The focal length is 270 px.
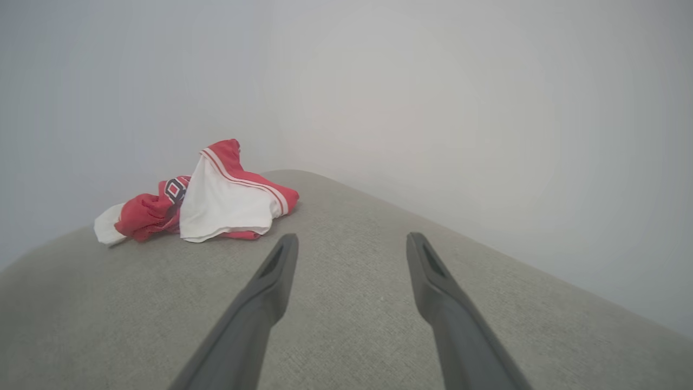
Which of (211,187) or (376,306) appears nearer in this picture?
(376,306)

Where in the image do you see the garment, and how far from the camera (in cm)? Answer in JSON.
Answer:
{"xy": [216, 200], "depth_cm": 37.3}

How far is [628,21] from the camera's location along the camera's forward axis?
300mm

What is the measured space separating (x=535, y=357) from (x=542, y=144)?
12.76 inches

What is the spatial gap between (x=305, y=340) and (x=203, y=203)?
24.3 cm

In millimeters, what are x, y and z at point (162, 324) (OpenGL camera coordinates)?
(-167, -120, -240)

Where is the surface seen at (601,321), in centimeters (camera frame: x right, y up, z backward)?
(25.3, -12.5, -24.9)

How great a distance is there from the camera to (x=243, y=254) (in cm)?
32.1

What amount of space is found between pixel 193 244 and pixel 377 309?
0.814 ft

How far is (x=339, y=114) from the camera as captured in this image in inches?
26.78

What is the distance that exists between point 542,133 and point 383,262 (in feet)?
1.06

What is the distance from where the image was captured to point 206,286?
0.911 ft

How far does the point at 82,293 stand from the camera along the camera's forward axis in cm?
27.8

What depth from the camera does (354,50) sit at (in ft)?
1.93

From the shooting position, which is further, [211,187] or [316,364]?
[211,187]

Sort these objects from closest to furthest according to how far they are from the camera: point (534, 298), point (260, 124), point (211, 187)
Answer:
1. point (534, 298)
2. point (211, 187)
3. point (260, 124)

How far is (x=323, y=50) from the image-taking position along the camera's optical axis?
649 mm

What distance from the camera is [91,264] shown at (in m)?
0.32
